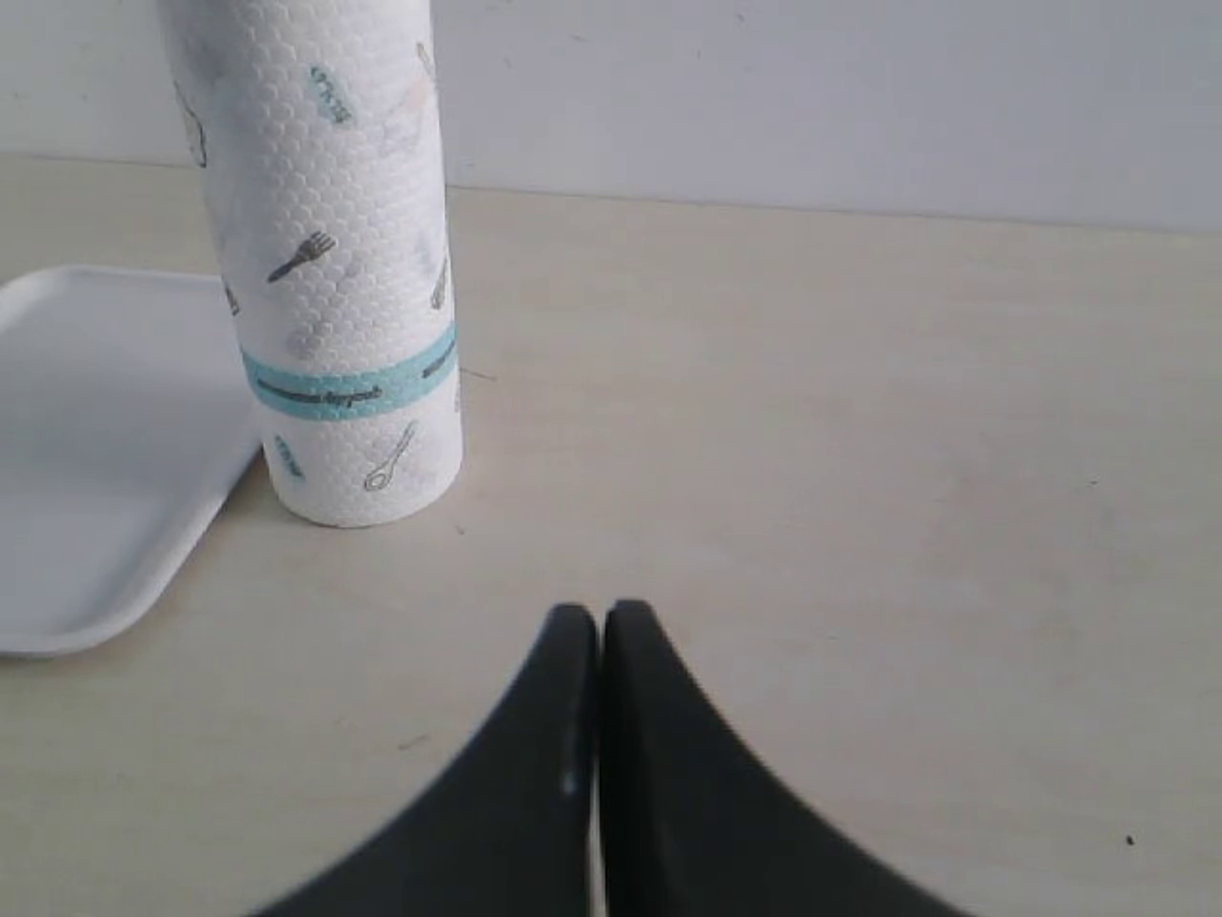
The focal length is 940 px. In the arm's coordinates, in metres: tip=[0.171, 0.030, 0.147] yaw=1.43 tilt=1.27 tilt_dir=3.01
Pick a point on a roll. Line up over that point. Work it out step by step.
Roll: at (335, 268)
Where the gripper would land: below the image
Offset right in the image ≈ -0.091 m
Offset up in the image ≈ 0.206 m
Image right, in the arm's axes = (cos(yaw), sin(yaw)) = (cos(1.43), sin(1.43)) = (0.140, 0.990)
Image up, in the arm's axes = (-sin(yaw), cos(yaw)) = (-0.990, 0.140)
Move = offset right × image right + offset up × image up = -0.091 × (0.140, 0.990) + 0.206 × (-0.990, 0.140) = (-0.217, -0.061) m
Target = tip + move = (0.171, 0.030) + (-0.217, -0.061) = (-0.046, -0.031) m
Distance to move = √((-0.217)² + (-0.061)²) = 0.225 m
Lined up to begin with (within 0.02 m)? 0.225 ≥ 0.02, so no
